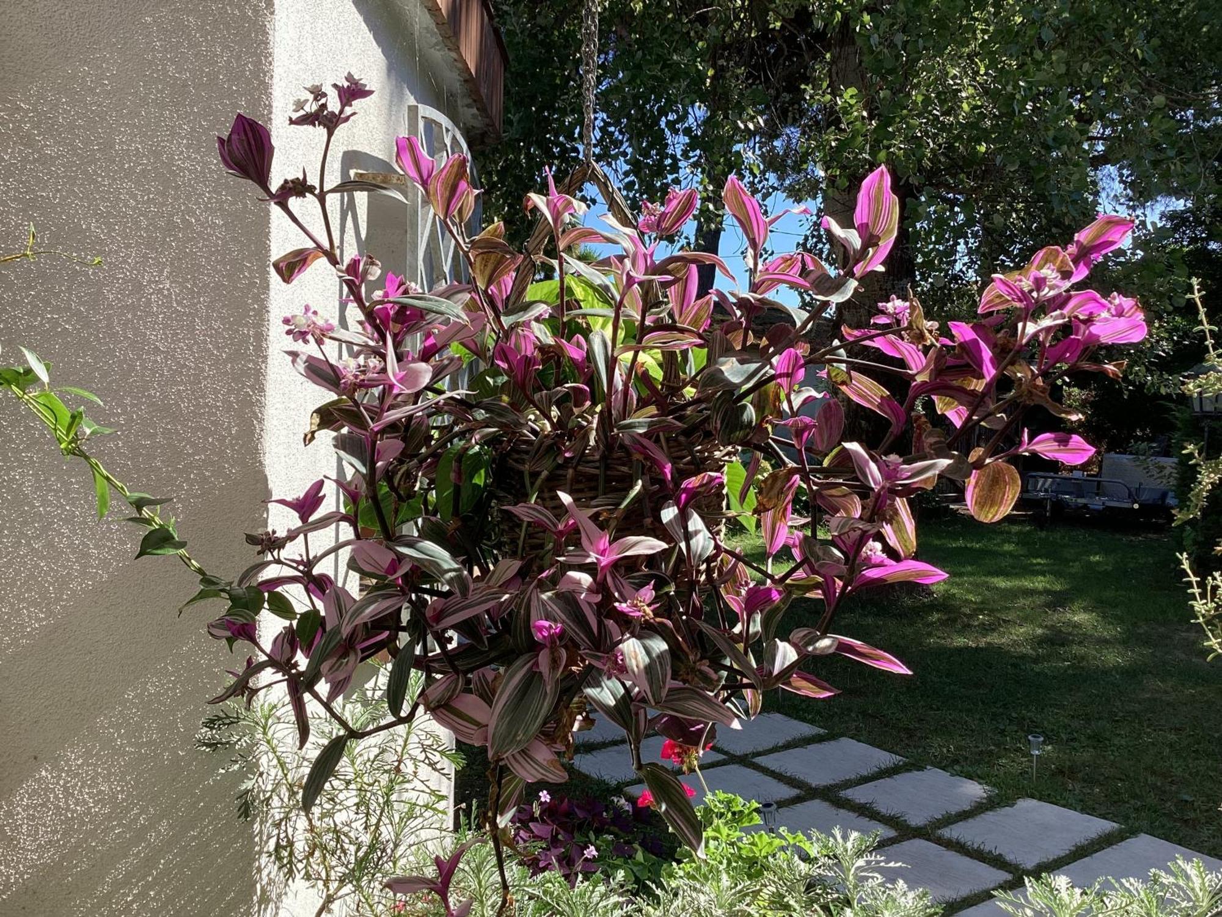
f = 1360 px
Operator: What's the depth of the pink variegated leaf at pixel [875, 219] in this frame? (in feet) Format: JSON
Robot: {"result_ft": 4}
Operator: Check whether the width of the pink variegated leaf at pixel [875, 219] is under 0.3 feet. Format: JSON
Robot: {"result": true}
Operator: How far is the stone paver at pixel [1028, 831] from me, looking through this camera? (in feet) Format: JSON
Robot: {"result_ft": 13}
